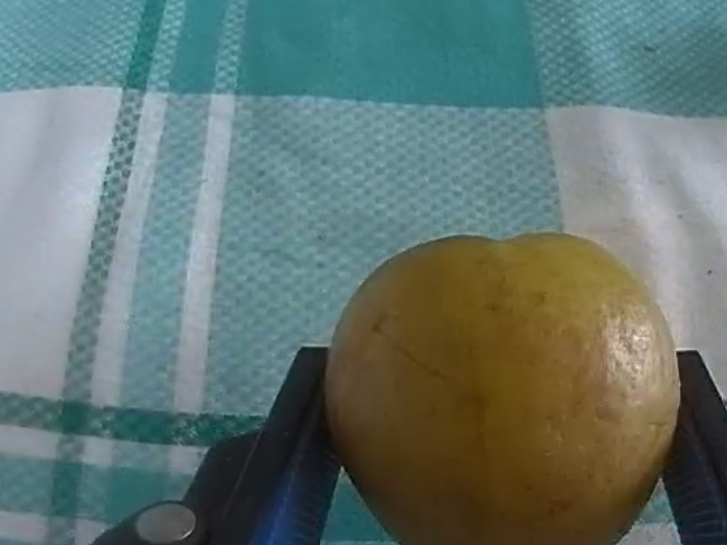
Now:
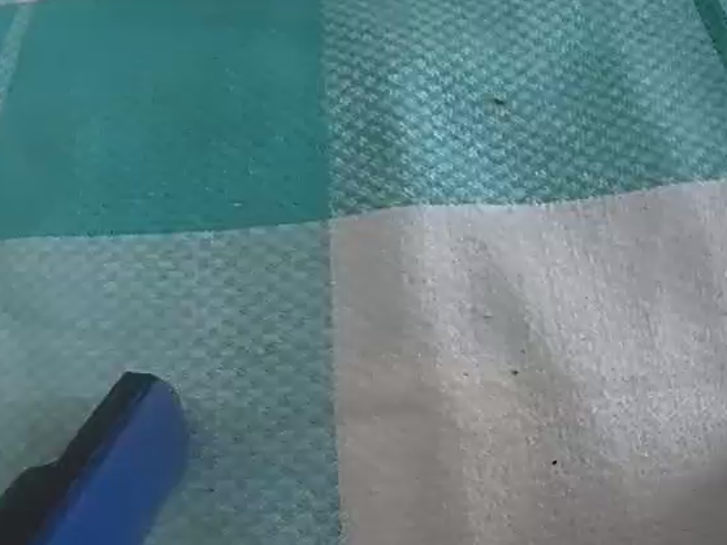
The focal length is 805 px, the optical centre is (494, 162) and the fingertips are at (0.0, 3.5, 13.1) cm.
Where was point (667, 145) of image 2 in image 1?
out of view
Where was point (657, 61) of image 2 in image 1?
out of view
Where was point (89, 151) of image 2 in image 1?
[345, 39]
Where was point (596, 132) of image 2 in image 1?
[713, 77]
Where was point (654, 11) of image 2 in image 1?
out of view
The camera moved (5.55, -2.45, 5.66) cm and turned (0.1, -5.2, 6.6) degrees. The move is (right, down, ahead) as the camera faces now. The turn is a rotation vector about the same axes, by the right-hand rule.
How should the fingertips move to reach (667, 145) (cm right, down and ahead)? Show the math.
Same point in image 1: out of view, so can't triangulate
Depth ≈ 14.3 cm
Right of the camera = (x - centre x) * depth / focal length = (667 - 494) * 14.3 / 805 = 3.1 cm
Down from the camera = (y - centre y) * depth / focal length = (145 - 162) * 14.3 / 805 = -0.3 cm
Offset = (right, down, depth) - fingertips = (3.1, -0.3, 14.3) - (0.0, 3.5, 13.1) = (3.1, -3.8, 1.2) cm
Between the fingers? no
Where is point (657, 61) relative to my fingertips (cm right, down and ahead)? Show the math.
Same point in image 1: out of view, so can't triangulate
Depth ≈ 15.6 cm
Right of the camera = (x - centre x) * depth / focal length = (657 - 494) * 15.6 / 805 = 3.2 cm
Down from the camera = (y - centre y) * depth / focal length = (61 - 162) * 15.6 / 805 = -2.0 cm
Offset = (right, down, depth) - fingertips = (3.2, -2.0, 15.6) - (0.0, 3.5, 13.1) = (3.2, -5.5, 2.5) cm
Between the fingers? no
